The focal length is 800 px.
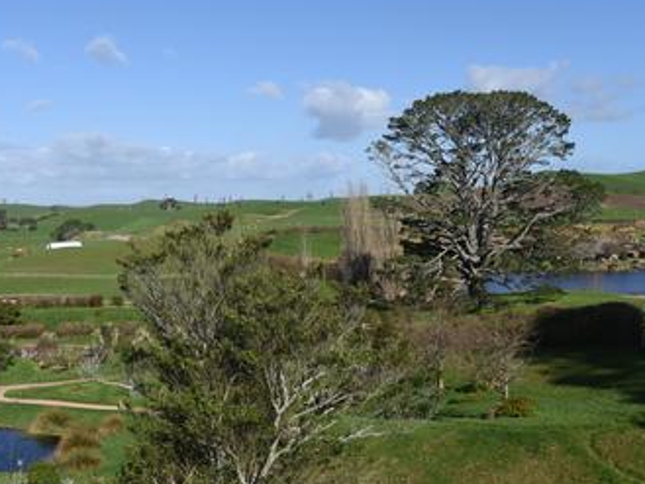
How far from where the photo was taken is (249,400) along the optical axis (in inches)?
770

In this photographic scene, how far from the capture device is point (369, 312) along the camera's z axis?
4750 centimetres

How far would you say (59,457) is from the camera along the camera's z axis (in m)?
37.4

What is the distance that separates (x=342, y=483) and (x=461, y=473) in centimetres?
928

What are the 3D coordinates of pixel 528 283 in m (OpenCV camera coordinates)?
(13.93, 2.79, 53.93)

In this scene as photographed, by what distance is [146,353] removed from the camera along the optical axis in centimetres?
2602

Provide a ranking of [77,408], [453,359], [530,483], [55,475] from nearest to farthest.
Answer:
1. [530,483]
2. [55,475]
3. [453,359]
4. [77,408]

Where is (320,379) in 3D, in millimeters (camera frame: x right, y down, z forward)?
(-52, 3550, 20619)

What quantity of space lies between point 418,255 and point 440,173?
18.9 ft

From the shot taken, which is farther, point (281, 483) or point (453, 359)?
point (453, 359)

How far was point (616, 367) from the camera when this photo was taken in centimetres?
4041

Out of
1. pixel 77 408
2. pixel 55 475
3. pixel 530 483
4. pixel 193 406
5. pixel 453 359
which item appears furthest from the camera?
pixel 77 408

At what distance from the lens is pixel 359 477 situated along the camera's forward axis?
71.8ft

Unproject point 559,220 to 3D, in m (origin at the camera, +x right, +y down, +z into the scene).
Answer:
(15.52, -1.41, 52.11)

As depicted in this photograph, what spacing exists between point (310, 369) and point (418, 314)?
27.1 m

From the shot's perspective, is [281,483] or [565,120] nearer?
[281,483]

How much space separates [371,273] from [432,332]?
25.0 metres

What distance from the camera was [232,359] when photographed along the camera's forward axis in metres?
20.4

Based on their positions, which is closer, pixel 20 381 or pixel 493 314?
pixel 493 314

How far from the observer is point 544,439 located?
2933cm

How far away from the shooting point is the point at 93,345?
60.6 m

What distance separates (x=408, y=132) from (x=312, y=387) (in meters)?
33.9

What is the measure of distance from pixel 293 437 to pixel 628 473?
13449 mm
